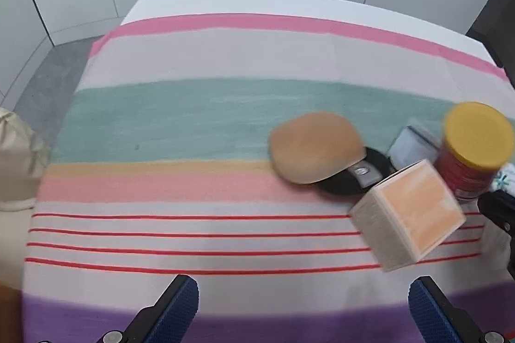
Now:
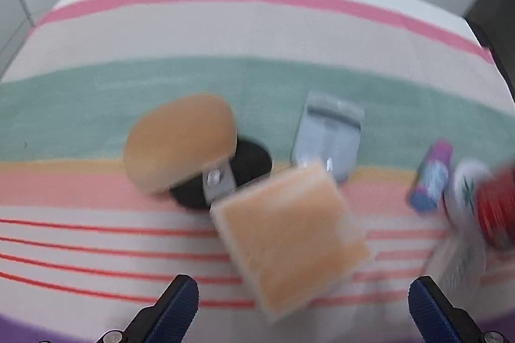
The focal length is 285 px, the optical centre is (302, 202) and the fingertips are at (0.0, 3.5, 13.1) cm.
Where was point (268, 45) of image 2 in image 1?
[351, 73]
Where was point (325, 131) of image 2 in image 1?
[416, 142]
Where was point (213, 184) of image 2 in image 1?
[363, 176]
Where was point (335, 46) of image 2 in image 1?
[399, 75]
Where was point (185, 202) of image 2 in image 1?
[327, 192]
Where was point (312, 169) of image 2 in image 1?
[423, 164]
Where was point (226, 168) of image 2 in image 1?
[369, 166]
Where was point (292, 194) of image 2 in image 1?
[417, 179]
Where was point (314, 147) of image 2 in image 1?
[406, 153]
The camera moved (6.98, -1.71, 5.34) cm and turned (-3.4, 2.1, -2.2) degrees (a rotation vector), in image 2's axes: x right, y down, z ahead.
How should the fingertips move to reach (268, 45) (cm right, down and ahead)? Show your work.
Match in image 1: (351, 73)
Lens distortion: too large to triangulate
Depth: about 19.3 cm
Right of the camera: about -2.6 cm
Down from the camera: about -12.0 cm
Offset = (right, down, depth) - fingertips = (-2.6, -12.0, 19.3) - (0.0, 3.5, 13.1) = (-2.6, -15.5, 6.2) cm
If I closed now, would that point be between the fingertips? no
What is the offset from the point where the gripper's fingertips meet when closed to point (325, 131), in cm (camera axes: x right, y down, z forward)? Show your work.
Match in image 1: (416, 142)
Lens distortion: too large to triangulate
Depth: about 15.9 cm
Right of the camera: about 1.4 cm
Down from the camera: about -4.1 cm
Offset = (right, down, depth) - fingertips = (1.4, -4.1, 15.9) - (0.0, 3.5, 13.1) = (1.4, -7.6, 2.8) cm
If I closed now, would that point be between the fingertips? no
